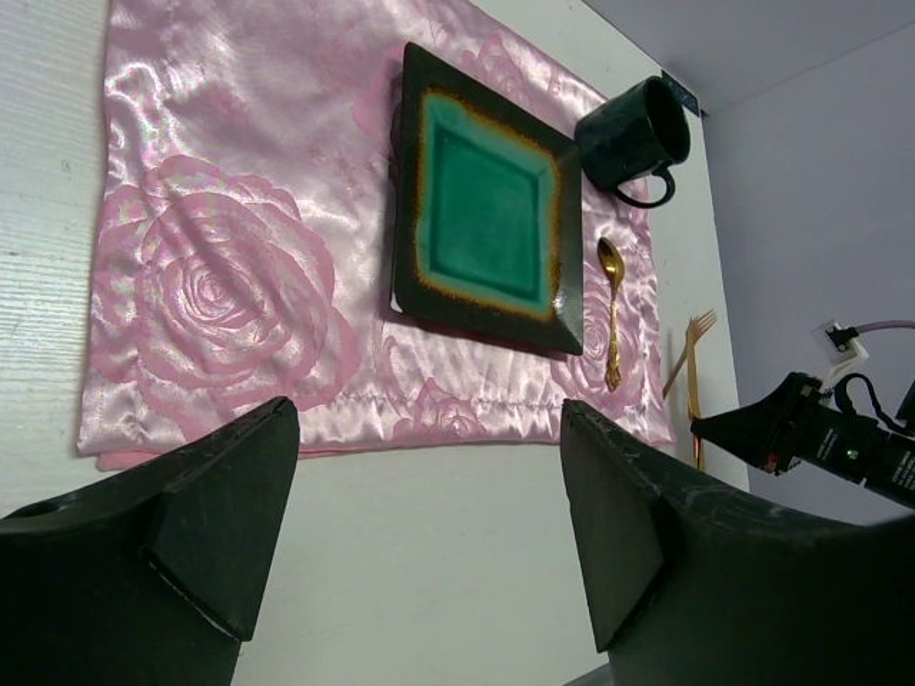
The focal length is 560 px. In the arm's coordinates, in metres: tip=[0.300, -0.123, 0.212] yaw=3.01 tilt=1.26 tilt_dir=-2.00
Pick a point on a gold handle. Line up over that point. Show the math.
Gold handle: at (611, 378)
Spot straight below the gripper: (181, 452)
Gap right in the picture ~ 0.390 m
Gap up in the picture ~ 0.096 m
Picture right, in the arm's axes = (cos(yaw), sin(yaw)) = (cos(3.01), sin(3.01)) = (-0.991, 0.131)
Picture up, in the arm's axes = (-sin(yaw), cos(yaw)) = (-0.131, -0.991)
Move = gap right * picture right + gap up * picture up = 0.390 * (-0.991, 0.131) + 0.096 * (-0.131, -0.991) = (-0.399, -0.044) m
Target = tip + move = (0.300, -0.123) + (-0.399, -0.044) = (-0.099, -0.167) m
Length of the move = sqrt((-0.399)**2 + (-0.044)**2) = 0.401 m
Lined up before moving (within 0.02 m)? 0.401 >= 0.02, so no
